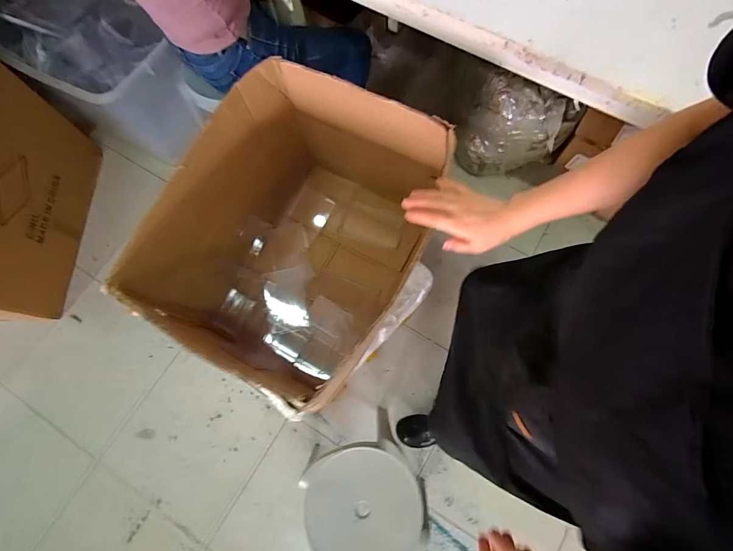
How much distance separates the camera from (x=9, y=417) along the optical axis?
1.29 m

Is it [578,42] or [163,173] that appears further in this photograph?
[163,173]

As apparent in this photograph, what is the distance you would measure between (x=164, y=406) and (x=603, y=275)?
1.46m

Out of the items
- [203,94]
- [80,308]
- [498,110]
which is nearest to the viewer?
[203,94]

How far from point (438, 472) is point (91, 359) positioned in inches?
53.03

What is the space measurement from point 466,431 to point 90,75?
183.1cm

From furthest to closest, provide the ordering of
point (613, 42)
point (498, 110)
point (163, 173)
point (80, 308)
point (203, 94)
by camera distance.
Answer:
point (163, 173) > point (80, 308) > point (498, 110) > point (203, 94) > point (613, 42)

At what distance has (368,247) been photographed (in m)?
1.11

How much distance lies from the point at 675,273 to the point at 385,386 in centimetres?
119.0

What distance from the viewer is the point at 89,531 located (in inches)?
48.07

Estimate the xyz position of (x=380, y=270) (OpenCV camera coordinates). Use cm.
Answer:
(3.8, -1.3, 104.7)

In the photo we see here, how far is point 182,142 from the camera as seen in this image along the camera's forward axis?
1.45 metres

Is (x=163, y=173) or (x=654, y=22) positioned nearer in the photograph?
(x=654, y=22)

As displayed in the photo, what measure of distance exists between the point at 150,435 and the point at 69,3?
176.3 centimetres

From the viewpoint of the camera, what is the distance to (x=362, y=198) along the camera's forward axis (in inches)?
46.11

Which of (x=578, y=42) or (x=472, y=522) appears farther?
(x=472, y=522)

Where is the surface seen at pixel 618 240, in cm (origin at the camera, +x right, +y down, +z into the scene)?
(17.0, -2.4, 25.3)

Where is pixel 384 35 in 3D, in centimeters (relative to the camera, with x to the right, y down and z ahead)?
(8.3, -111.5, 173.1)

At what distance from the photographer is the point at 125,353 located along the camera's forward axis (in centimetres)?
138.3

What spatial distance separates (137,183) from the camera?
1.63m

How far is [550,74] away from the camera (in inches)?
30.00

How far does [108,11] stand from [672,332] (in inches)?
87.97

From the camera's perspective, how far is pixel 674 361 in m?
0.17
